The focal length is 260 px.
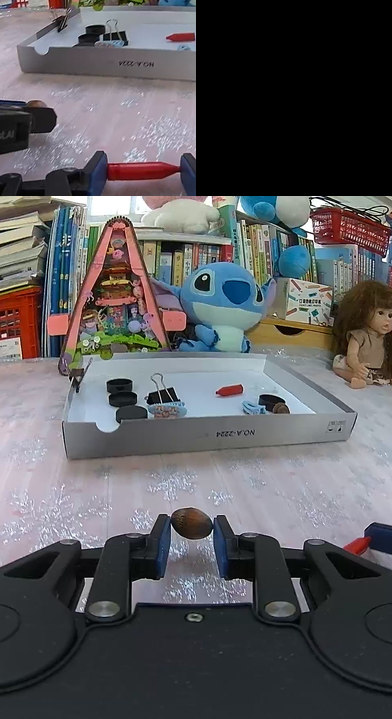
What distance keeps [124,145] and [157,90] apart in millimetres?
86

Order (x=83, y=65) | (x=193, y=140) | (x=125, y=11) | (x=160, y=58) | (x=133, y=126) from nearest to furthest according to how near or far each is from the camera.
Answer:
(x=193, y=140) → (x=133, y=126) → (x=160, y=58) → (x=83, y=65) → (x=125, y=11)

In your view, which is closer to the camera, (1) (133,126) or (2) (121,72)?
(1) (133,126)

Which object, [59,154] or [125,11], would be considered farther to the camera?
[125,11]

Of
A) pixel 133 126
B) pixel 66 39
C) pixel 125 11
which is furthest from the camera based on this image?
pixel 125 11

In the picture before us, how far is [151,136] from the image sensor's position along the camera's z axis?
207 mm

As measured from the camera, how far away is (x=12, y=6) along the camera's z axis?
676 millimetres

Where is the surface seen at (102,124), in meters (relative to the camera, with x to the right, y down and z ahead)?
(0.004, 0.023, 0.227)

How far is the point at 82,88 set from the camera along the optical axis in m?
0.283

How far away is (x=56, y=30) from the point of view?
16.41 inches

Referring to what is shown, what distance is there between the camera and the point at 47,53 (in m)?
0.305

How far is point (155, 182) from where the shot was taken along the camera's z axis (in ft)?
0.549

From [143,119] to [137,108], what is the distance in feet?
0.053

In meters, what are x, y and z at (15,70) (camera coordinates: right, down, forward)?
(-0.110, -0.035, 0.342)

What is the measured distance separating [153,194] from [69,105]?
5.09 inches

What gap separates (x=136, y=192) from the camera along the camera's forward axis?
162 mm

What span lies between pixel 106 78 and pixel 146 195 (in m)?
0.162

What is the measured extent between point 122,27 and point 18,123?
36.1cm

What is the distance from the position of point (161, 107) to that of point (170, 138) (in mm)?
44

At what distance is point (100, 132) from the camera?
0.219m

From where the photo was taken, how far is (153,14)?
0.462 meters

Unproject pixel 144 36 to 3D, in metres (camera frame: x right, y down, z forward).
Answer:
(0.071, -0.096, 0.404)

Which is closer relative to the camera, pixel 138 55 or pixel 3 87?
pixel 138 55
